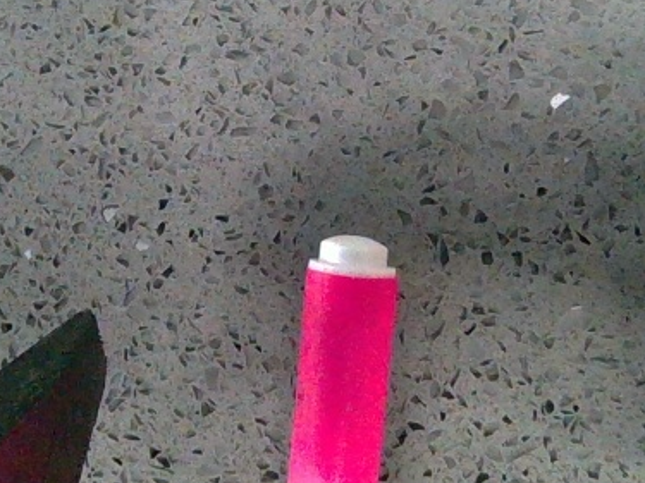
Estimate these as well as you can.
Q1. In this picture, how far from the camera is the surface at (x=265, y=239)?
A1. 126 millimeters

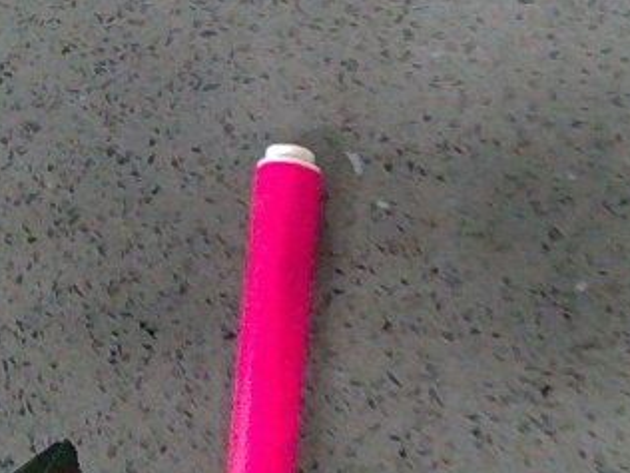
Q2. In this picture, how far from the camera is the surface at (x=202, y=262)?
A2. 195 millimeters

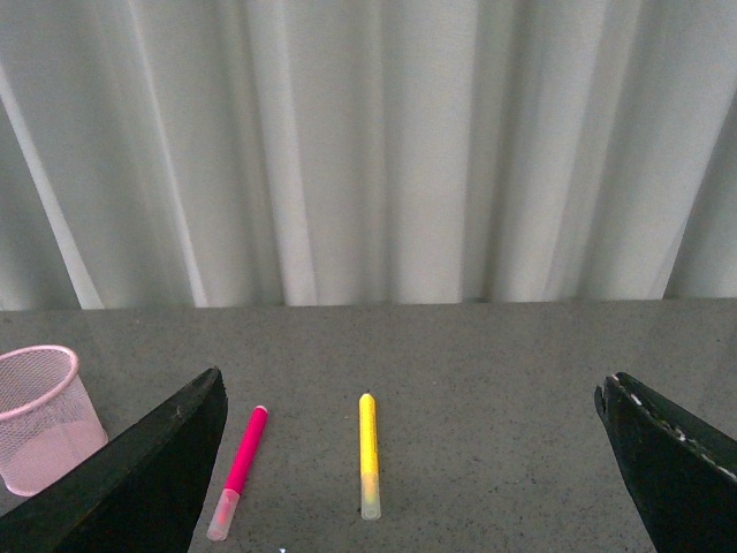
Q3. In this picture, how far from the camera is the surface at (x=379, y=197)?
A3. 614 millimeters

